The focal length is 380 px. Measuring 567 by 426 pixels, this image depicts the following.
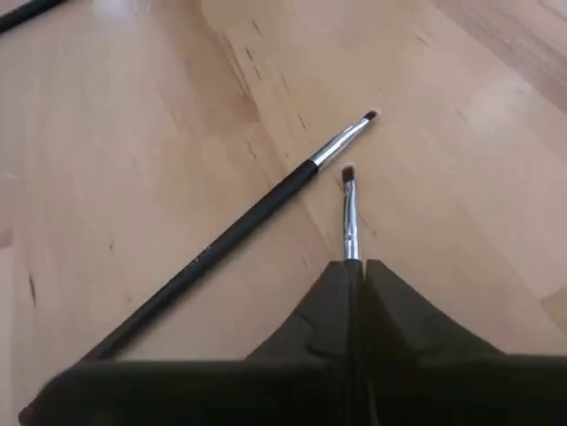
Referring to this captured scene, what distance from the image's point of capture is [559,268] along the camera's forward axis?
0.094m

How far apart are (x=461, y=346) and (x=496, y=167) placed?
0.073 metres

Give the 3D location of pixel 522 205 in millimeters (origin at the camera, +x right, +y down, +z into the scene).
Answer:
(69, -2, 104)

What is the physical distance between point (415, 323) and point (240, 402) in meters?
0.043

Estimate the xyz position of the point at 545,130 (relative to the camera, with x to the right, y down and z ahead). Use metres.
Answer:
(0.084, -0.027, 0.116)

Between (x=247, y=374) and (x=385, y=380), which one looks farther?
(x=385, y=380)

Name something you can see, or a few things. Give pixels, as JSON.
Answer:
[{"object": "thin brush", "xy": [350, 213]}]

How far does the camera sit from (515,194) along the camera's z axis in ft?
0.349

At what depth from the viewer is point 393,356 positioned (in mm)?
70

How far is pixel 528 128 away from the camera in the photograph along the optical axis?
11.8 centimetres

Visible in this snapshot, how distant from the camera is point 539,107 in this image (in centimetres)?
12.1

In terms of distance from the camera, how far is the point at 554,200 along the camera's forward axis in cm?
10.4

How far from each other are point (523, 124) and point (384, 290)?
8.0 cm

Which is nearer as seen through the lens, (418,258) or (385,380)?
(385,380)

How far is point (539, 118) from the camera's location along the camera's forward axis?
11.9 cm

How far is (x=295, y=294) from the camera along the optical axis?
10.1 cm

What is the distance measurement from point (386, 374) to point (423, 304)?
1.6 cm

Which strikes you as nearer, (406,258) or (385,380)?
(385,380)
